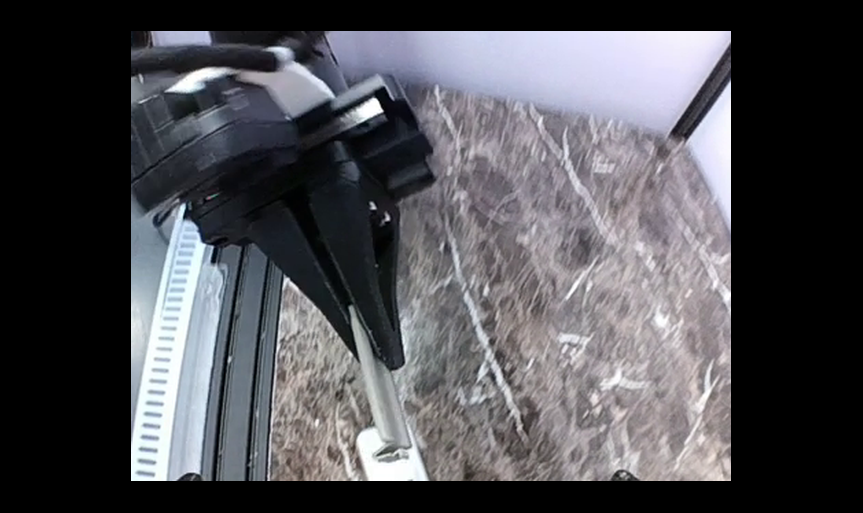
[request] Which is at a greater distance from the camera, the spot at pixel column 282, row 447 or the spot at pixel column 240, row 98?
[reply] The farther one is the spot at pixel column 282, row 447.
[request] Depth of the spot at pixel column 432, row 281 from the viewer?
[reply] I'd estimate 50.7 cm.
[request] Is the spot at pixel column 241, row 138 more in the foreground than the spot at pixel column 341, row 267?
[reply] yes
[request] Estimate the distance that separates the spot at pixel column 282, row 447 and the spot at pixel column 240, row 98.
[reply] The distance is about 34.4 cm.
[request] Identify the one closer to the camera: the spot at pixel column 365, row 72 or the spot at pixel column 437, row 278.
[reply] The spot at pixel column 437, row 278 is nearer.
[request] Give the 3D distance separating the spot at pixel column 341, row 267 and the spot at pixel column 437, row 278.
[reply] The distance is about 34.5 cm.
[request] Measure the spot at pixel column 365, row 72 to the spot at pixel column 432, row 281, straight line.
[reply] ~39.9 cm
